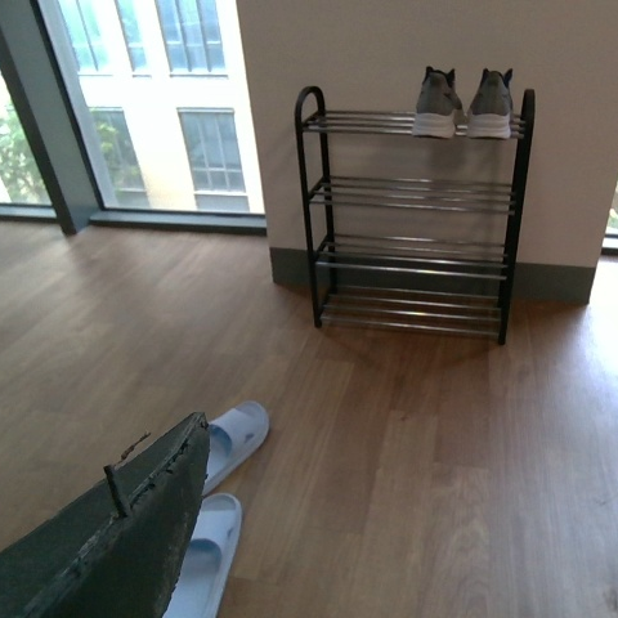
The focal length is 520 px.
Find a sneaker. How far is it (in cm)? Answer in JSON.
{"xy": [438, 115], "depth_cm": 98.4}
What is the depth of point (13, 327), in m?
1.219
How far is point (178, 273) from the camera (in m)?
1.445
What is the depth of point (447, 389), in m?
1.034
